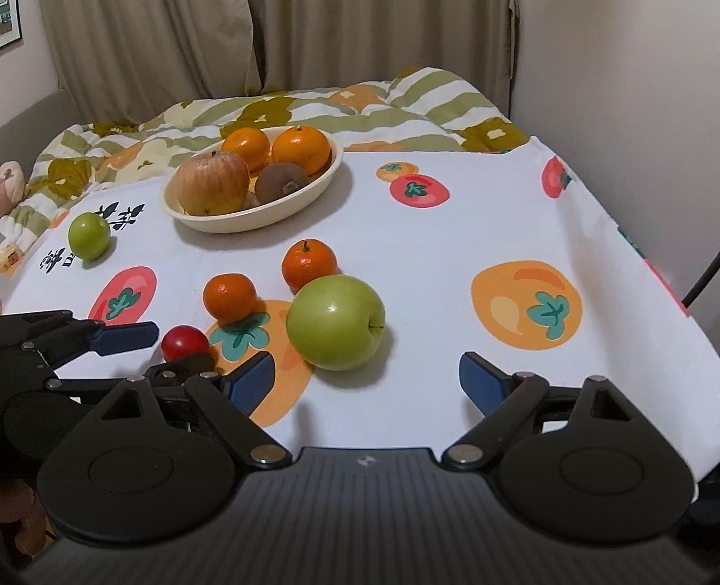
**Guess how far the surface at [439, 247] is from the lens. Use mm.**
Approximately 266mm

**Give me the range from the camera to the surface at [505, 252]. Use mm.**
Approximately 259mm

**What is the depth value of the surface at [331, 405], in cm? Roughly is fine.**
Approximately 18cm

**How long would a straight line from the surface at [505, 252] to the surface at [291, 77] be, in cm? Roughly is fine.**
Approximately 131cm

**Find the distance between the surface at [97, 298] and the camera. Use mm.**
Approximately 245mm

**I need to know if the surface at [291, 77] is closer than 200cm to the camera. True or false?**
True

